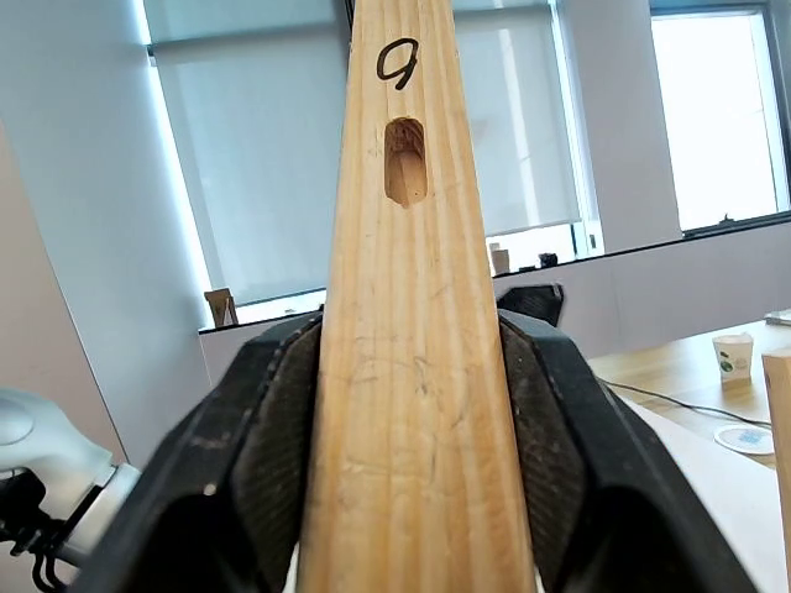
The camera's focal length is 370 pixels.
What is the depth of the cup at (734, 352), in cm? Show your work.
True size ≈ 9.1 cm
Endpoints: (732, 335), (738, 378)
Size in the image = sqrt((738 - 732)^2 + (378 - 335)^2) = 43 px
Distance = focal length * true size / size in the image = 370 * 9.1 / 43 = 78.3 cm
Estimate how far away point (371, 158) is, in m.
0.097
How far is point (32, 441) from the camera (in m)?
0.269
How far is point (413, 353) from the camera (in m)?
0.076
